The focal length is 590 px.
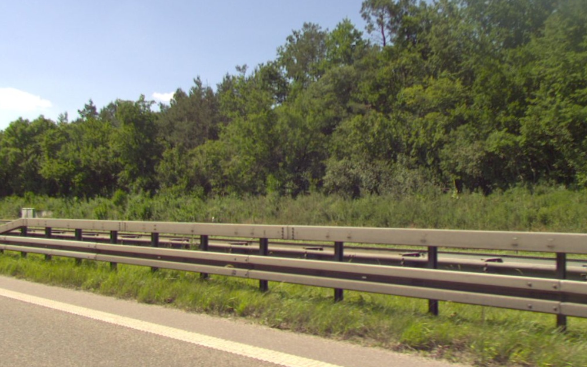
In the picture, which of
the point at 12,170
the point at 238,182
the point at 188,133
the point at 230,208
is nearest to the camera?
the point at 230,208

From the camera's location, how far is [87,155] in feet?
201

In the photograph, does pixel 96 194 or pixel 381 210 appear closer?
pixel 381 210

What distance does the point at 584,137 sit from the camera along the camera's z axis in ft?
107

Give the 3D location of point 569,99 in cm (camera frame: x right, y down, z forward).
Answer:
(1509, -444, 3247)

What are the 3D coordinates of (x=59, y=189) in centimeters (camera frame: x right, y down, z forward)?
(-2798, 66, 6951)

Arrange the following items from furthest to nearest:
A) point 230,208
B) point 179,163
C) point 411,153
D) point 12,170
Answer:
point 12,170 → point 179,163 → point 230,208 → point 411,153

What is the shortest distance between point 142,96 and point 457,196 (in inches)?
1443

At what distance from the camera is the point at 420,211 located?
108 ft

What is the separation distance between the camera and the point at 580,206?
89.8 ft

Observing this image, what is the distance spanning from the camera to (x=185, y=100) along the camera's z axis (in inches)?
2468

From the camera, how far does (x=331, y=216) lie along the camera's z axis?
120 feet

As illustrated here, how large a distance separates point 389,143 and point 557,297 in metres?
35.2

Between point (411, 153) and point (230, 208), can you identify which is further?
point (230, 208)

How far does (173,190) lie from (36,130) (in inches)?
1326

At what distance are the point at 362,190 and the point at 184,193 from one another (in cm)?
1778

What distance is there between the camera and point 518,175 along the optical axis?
33.7m

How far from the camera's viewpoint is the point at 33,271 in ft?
37.2

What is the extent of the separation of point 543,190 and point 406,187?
25.8 ft

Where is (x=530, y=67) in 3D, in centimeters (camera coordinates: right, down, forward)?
(1338, -636, 3360)

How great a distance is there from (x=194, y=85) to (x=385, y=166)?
120ft

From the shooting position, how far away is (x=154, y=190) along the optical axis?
180ft

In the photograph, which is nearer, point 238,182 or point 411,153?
point 411,153
